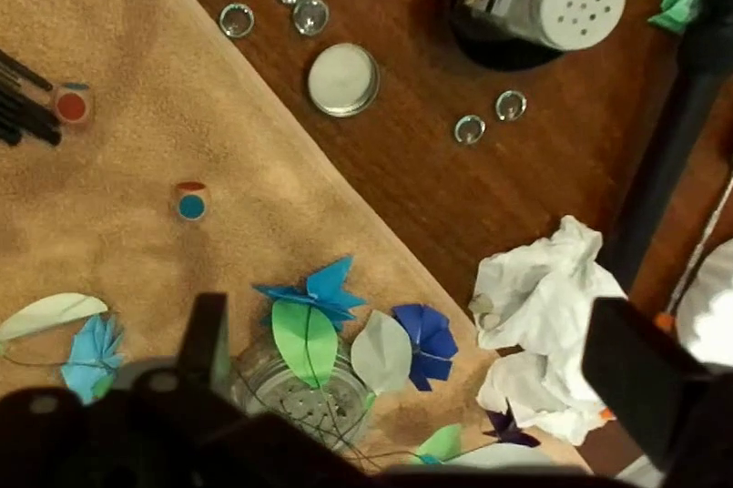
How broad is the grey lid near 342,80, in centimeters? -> about 4.5 centimeters
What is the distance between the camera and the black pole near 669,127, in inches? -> about 16.7 inches
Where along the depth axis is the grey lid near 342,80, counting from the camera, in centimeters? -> about 41.2 centimeters
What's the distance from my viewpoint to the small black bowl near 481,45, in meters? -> about 0.383 meters
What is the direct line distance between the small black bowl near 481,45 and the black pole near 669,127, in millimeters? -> about 144 millimeters
